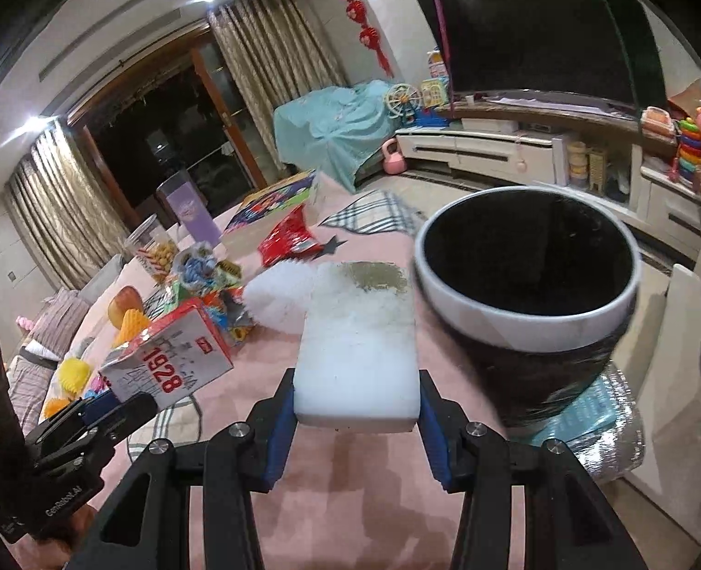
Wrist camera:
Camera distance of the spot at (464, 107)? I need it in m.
1.166m

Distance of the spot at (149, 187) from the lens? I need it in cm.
279.0cm

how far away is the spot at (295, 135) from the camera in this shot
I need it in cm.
203.8cm

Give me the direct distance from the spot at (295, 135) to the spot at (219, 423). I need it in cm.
229.3cm

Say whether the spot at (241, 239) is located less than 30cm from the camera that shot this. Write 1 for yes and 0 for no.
0

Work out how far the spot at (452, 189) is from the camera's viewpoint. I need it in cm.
146.1cm

